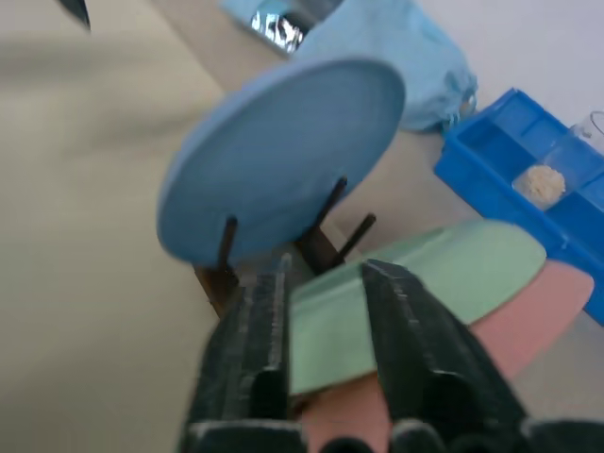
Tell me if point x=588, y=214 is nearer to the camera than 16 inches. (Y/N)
N
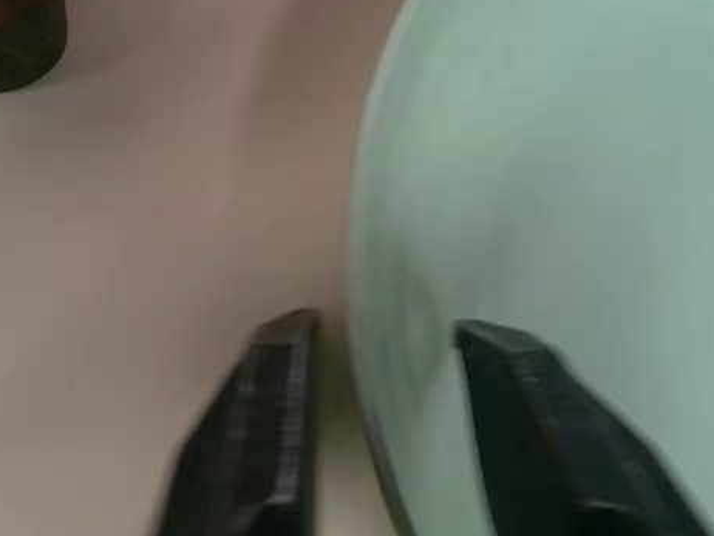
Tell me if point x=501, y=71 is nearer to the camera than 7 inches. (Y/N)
Y
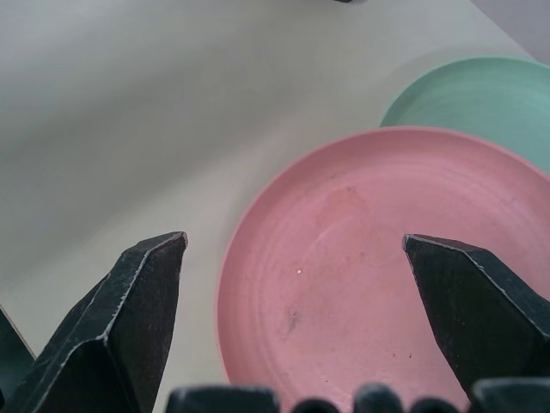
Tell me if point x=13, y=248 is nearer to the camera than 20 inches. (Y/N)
Y
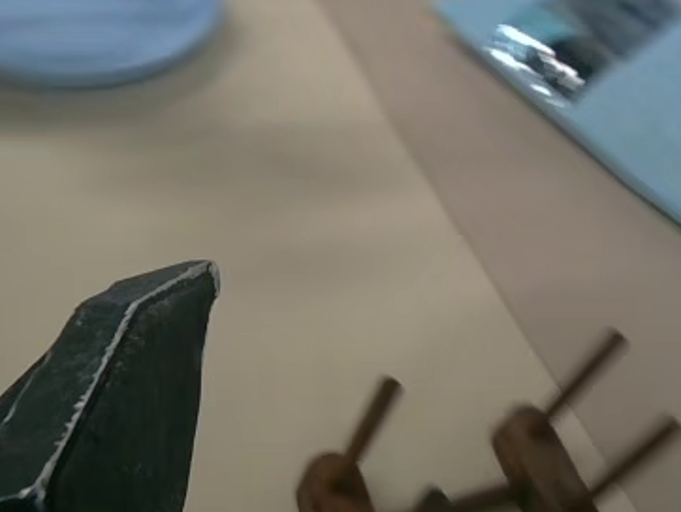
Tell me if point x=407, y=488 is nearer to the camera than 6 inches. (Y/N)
N
